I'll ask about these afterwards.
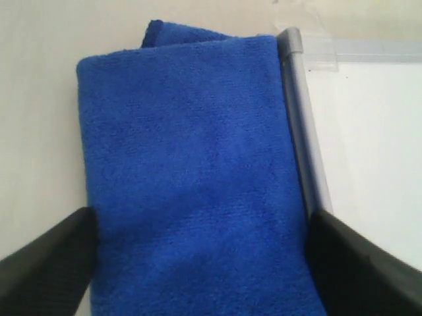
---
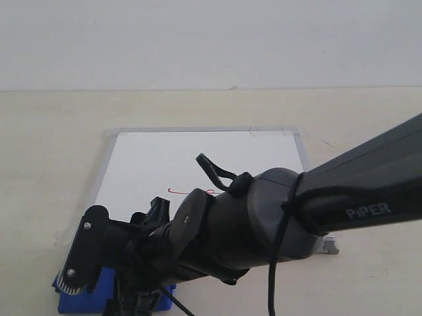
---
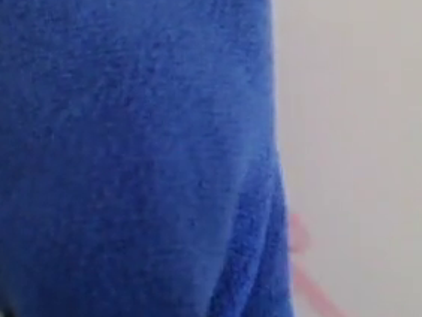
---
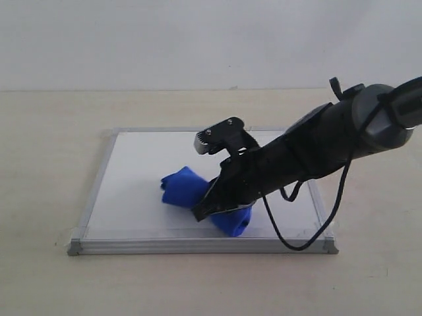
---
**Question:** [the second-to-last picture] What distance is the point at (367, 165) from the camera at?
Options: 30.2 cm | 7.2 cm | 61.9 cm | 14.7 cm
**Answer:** 14.7 cm

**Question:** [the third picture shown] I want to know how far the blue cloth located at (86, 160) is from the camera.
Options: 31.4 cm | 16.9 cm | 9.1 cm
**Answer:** 9.1 cm

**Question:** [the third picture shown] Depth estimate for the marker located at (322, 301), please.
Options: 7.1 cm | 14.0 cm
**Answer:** 14.0 cm

